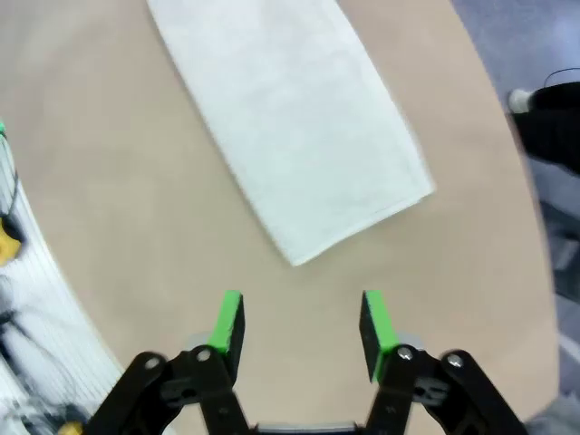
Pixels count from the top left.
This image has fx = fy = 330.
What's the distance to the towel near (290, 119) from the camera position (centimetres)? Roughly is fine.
32 cm
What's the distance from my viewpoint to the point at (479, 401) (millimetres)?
76 mm
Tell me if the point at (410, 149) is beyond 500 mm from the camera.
no
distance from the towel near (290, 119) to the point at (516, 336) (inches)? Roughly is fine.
16 in
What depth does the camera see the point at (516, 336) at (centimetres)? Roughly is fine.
35 cm
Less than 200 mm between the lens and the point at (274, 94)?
no
